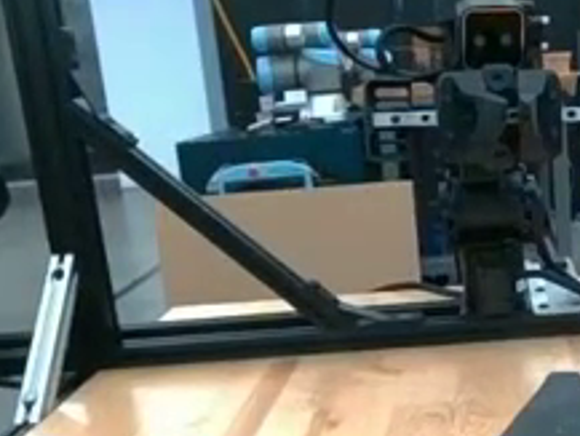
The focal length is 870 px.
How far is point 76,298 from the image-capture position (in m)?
0.796

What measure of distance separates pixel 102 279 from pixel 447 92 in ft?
1.246

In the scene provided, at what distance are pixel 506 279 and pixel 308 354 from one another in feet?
0.613

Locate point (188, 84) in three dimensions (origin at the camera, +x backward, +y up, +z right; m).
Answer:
(-5.197, 0.752, -0.540)

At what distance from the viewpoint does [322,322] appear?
78.3cm

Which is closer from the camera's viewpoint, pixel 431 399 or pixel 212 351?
pixel 431 399

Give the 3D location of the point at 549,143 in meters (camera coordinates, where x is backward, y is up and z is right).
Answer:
(-0.566, 0.051, 0.174)

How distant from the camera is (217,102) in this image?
517.7cm

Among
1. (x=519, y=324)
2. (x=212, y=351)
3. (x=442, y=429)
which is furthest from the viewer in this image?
(x=212, y=351)

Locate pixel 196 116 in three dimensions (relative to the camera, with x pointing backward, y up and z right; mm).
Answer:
(-5187, 571, -496)

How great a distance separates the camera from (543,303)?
29.44 inches

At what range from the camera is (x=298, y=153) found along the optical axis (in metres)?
2.729

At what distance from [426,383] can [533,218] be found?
175 mm

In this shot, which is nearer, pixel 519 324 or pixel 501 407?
pixel 501 407

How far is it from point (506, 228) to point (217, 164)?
82.91 inches

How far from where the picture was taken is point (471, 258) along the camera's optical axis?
0.747 m

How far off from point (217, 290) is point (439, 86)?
68.70 inches

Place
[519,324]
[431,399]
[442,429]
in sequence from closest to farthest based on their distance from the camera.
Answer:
[442,429], [431,399], [519,324]

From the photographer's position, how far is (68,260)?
792 millimetres

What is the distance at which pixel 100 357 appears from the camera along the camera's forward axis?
2.670 feet

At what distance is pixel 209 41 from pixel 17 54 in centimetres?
451.1

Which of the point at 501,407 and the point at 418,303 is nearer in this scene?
the point at 501,407

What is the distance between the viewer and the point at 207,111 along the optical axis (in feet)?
16.985
